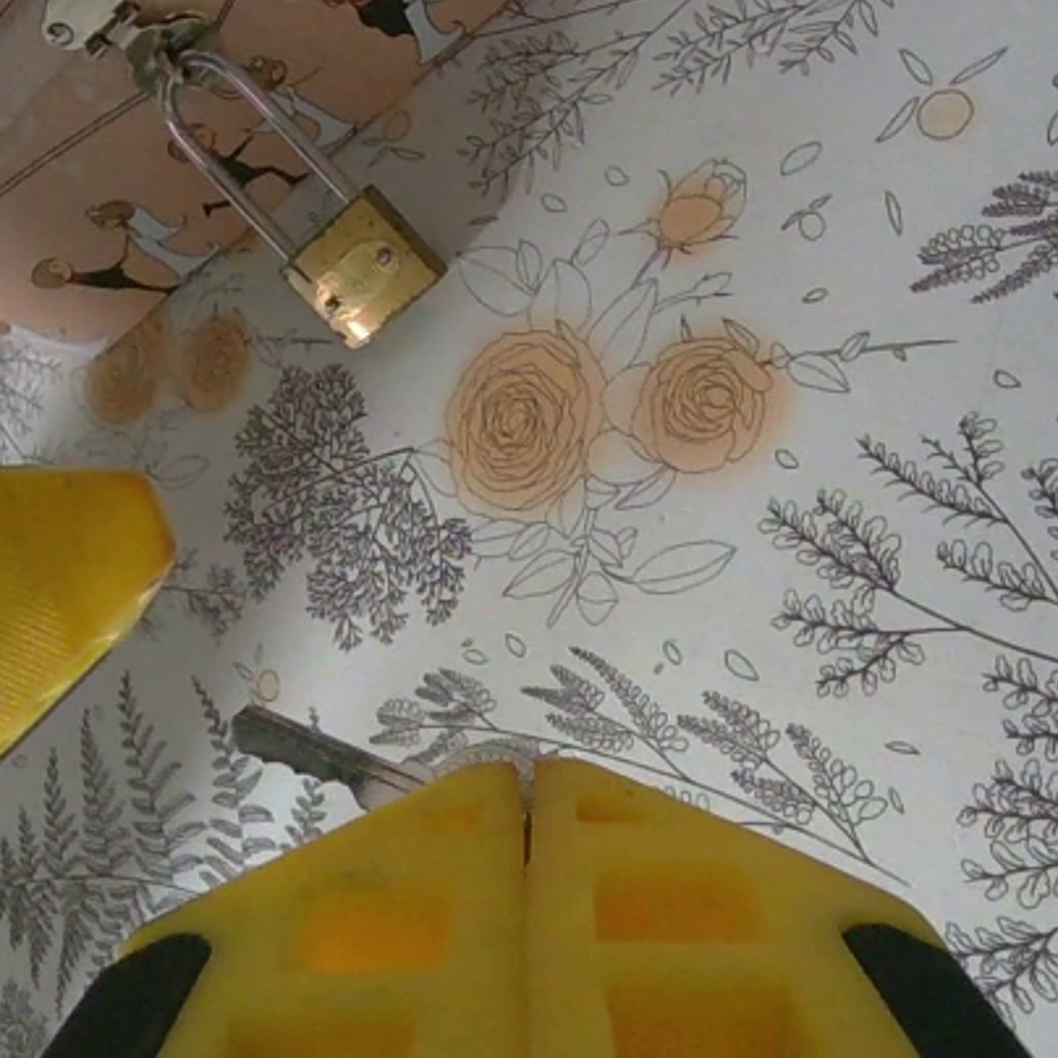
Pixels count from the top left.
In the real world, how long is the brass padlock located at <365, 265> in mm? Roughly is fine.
About 72 millimetres, I think.
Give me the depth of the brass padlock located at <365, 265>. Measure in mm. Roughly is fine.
Looks like 225 millimetres.
